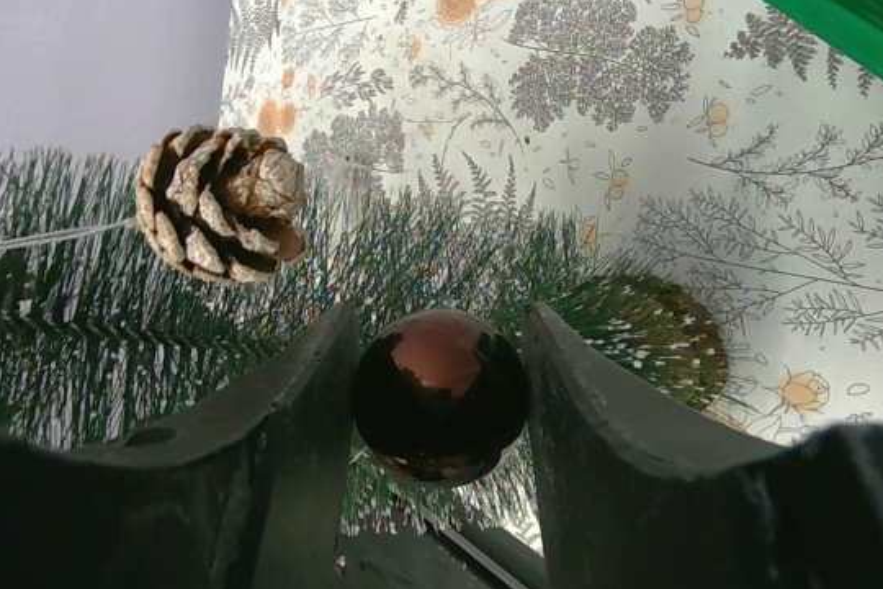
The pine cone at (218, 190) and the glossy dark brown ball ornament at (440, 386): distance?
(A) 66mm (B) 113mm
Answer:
(A) 66mm
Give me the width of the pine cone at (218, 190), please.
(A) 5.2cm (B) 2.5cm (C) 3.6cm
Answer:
(C) 3.6cm
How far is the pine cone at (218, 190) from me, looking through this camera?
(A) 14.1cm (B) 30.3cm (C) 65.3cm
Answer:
(A) 14.1cm
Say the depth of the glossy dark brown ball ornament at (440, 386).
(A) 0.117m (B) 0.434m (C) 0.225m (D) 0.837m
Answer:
(A) 0.117m
